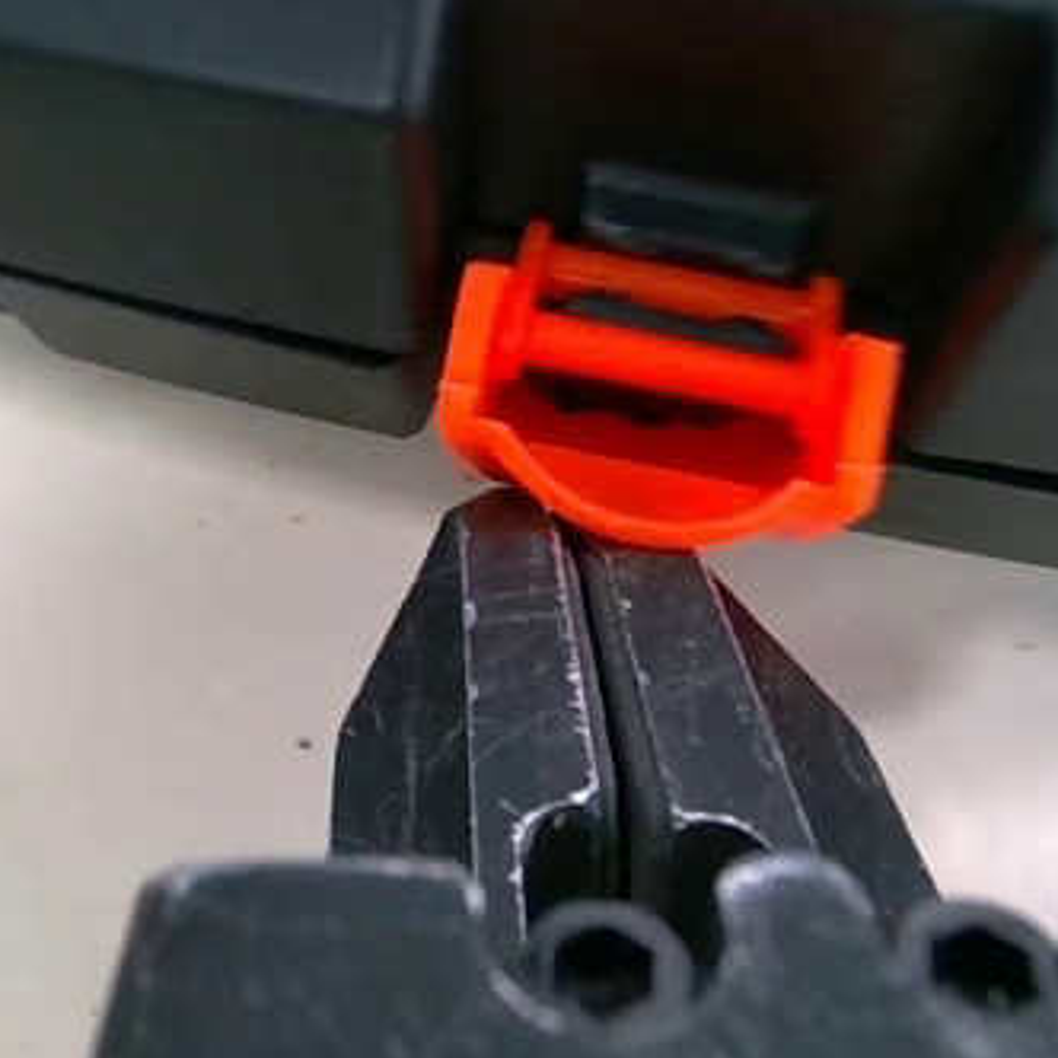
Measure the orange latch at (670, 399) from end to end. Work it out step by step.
Actual size: about 2.7 cm
Opposite edges: (447, 357), (885, 441)
Size in pixels = sqrt((885 - 447)^2 + (441 - 357)^2) = 446 px
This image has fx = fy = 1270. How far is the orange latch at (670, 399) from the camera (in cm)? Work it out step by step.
Depth = focal length * actual size / size in pixels = 1270 * 2.7 / 446 = 7.7 cm
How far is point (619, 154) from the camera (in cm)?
7.5
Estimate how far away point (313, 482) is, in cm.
12.4
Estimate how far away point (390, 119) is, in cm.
6.6
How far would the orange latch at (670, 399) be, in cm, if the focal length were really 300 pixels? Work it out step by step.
Depth = focal length * actual size / size in pixels = 300 * 2.7 / 446 = 1.8 cm
